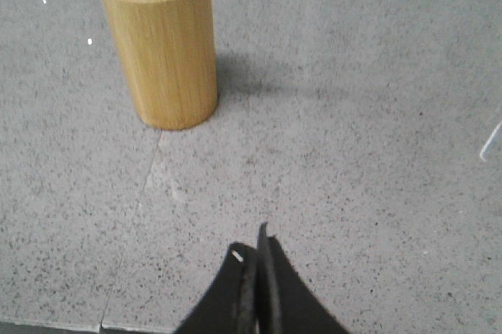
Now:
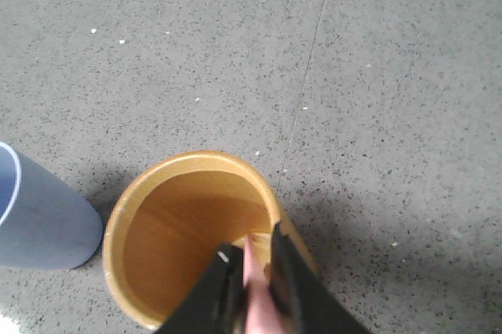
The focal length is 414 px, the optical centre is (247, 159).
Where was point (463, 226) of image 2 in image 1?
[305, 64]
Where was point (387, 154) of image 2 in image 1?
[259, 34]
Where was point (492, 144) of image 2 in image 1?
[319, 29]
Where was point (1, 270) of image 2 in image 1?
out of view
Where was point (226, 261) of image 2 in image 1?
on the gripper
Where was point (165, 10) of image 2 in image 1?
out of view
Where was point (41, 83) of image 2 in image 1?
out of view
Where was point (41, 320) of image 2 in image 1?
out of view
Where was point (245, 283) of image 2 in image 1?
on the gripper
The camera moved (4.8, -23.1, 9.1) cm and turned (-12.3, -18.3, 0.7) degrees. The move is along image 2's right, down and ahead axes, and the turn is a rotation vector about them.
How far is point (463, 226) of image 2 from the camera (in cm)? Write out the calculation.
Match in image 1: (305, 64)
Lens distortion: small
Corrected for the turn = (305, 64) rotated by (12.3, 18.3, -0.7) degrees = (461, -55)
Parallax in y = -55 - 226 = -281 px
Pixels from centre = -55 - 159 = -214 px
Depth = (focal length · move down - pixels from centre · move ahead) / parallax = (414 · (-23.1) - (-214) · 9.1) / (-281) = (-9563.4 - (-1947.4)) / (-281) = -7616 / (-281) = 27.1 cm
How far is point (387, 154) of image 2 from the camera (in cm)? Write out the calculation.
Match in image 1: (259, 34)
Lens distortion: small
Corrected for the turn = (259, 34) rotated by (12.3, 18.3, -0.7) degrees = (404, -86)
Parallax in y = -86 - 154 = -240 px
Pixels from centre = -86 - 159 = -245 px
Depth = (focal length · move down - pixels from centre · move ahead) / parallax = (414 · (-23.1) - (-245) · 9.1) / (-240) = (-9563.4 - (-2229.5)) / (-240) = -7333.9 / (-240) = 30.6 cm
